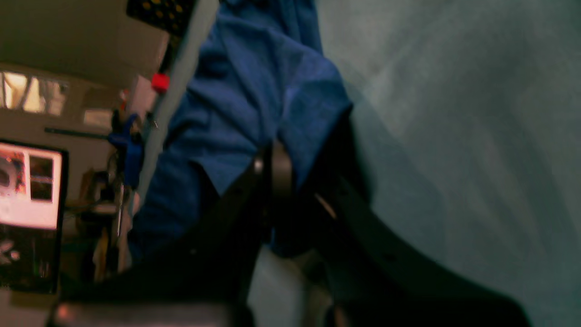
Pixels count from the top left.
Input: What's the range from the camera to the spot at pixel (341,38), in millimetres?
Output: 143
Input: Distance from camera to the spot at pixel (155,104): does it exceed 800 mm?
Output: no
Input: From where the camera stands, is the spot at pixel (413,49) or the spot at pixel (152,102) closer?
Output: spot at pixel (413,49)
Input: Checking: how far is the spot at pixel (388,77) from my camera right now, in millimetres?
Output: 117
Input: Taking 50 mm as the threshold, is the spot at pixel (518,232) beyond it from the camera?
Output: yes
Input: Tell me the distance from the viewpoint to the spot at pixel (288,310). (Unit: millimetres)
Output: 151
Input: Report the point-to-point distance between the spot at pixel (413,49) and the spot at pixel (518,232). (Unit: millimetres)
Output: 81
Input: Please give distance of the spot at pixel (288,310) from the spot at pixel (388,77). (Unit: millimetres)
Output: 142
